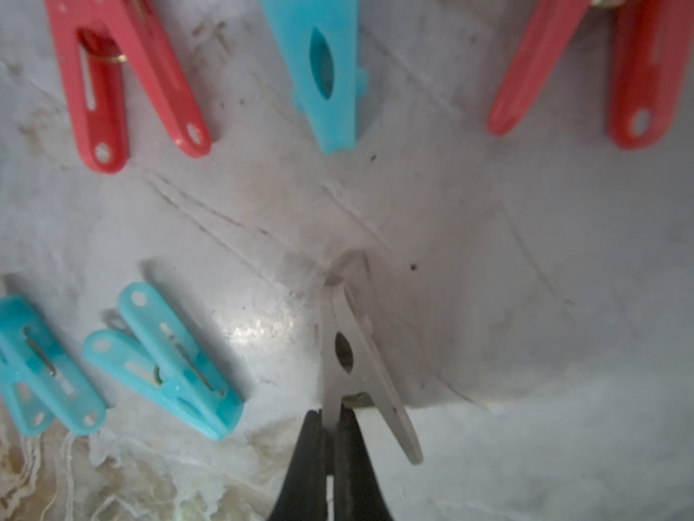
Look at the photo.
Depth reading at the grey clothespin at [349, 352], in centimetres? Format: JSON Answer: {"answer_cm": 8.4}
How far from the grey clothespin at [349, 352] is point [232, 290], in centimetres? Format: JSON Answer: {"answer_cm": 4.1}
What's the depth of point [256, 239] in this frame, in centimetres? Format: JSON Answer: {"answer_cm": 8.5}
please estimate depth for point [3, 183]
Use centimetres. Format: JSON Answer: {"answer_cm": 8.5}
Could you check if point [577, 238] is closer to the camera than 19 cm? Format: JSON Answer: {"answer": true}
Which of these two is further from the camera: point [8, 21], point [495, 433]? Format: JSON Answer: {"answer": "point [495, 433]"}
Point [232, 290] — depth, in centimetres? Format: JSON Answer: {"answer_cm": 9.2}
